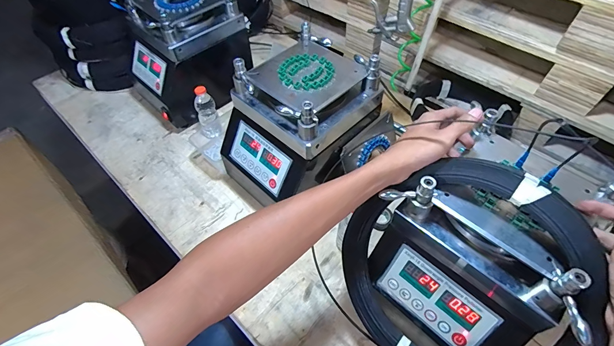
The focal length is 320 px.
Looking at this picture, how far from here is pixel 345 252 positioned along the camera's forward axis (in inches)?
20.06

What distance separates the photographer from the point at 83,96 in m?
1.011

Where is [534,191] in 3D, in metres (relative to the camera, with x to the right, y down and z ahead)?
(0.257, 0.020, 0.362)

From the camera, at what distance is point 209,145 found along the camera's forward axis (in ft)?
2.829

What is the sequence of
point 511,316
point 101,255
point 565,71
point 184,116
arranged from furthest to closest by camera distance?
point 184,116, point 101,255, point 565,71, point 511,316

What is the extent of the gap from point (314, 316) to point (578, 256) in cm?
41.5

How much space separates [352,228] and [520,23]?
0.702 meters

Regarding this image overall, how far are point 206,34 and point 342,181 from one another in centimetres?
62.1

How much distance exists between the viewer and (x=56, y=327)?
248 millimetres

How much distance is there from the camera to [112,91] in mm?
1018

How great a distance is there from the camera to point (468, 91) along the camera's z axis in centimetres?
95.8

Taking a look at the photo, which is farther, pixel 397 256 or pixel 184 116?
pixel 184 116

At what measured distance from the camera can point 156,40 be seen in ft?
2.602

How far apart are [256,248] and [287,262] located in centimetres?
4.5

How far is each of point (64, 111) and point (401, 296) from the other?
3.502ft

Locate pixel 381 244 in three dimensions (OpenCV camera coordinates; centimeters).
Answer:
(12.0, 11.5, 51.6)

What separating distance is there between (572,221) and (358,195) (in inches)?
9.12

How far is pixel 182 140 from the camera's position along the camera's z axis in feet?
2.885

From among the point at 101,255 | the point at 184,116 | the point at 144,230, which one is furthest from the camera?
the point at 144,230

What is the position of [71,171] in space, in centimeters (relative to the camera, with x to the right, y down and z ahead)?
(-117.3, -0.7, 159.9)

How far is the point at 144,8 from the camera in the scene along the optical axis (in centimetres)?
86.0

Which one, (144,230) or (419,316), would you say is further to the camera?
(144,230)

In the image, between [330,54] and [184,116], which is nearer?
[330,54]
